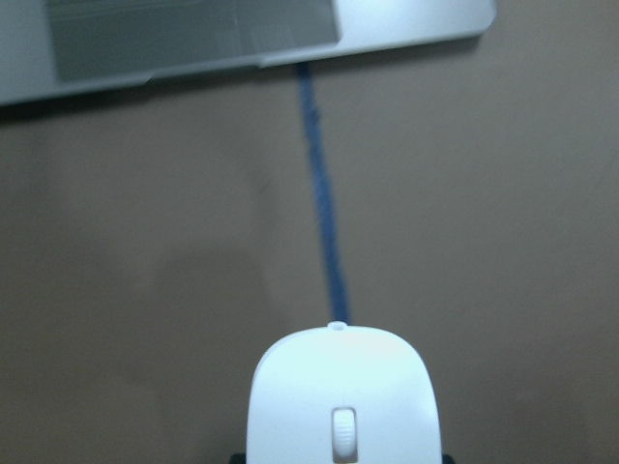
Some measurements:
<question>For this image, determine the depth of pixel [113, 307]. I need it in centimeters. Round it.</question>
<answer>around 22 centimeters</answer>
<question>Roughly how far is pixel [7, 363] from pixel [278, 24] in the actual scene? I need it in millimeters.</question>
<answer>around 212 millimeters</answer>
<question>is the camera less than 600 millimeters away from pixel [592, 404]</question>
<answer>yes</answer>
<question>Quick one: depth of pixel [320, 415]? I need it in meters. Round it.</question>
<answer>around 0.13 meters</answer>
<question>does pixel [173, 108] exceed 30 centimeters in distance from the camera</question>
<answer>no</answer>
